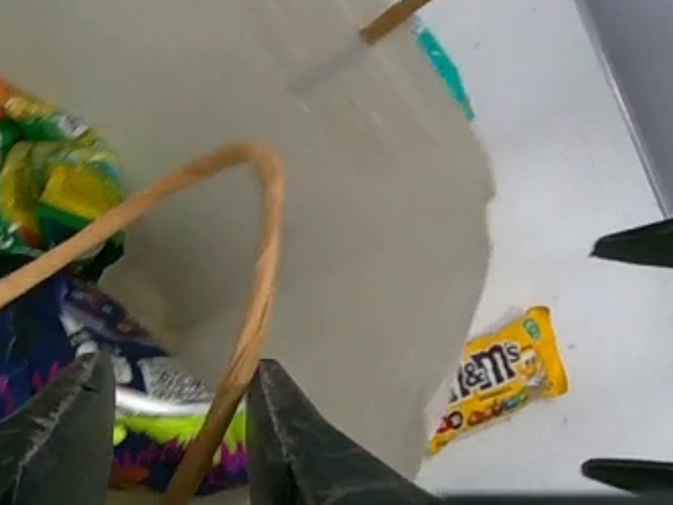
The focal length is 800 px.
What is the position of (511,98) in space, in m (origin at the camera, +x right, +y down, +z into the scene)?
(0.129, -0.116, 0.635)

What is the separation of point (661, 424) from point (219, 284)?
42.4 cm

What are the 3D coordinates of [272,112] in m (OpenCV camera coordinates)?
(-0.023, -0.049, 0.281)

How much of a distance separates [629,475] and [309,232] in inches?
5.60

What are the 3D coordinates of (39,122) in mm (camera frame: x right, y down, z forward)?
(-124, -55, 321)

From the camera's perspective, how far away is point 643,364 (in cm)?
64.8

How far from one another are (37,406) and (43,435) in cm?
1.2

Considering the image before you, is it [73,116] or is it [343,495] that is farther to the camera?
[73,116]

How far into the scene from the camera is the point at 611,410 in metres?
0.618

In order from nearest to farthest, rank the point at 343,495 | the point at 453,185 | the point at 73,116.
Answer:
the point at 343,495 < the point at 453,185 < the point at 73,116

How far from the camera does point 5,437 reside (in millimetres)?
95

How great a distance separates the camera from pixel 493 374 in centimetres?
53.6

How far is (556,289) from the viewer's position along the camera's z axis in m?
0.616

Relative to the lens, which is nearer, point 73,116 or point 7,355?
point 7,355

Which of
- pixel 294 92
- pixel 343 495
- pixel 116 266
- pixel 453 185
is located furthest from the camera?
pixel 116 266

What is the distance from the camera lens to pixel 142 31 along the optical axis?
0.278 metres

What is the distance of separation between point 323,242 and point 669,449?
45.8 cm

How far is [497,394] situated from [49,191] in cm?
33.3

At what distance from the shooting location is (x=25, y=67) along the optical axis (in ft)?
1.012

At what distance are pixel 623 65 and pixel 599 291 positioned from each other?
22.6cm

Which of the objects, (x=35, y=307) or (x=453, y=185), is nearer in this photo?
(x=453, y=185)

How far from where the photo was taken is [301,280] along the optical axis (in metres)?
0.311

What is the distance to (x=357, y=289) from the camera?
274mm
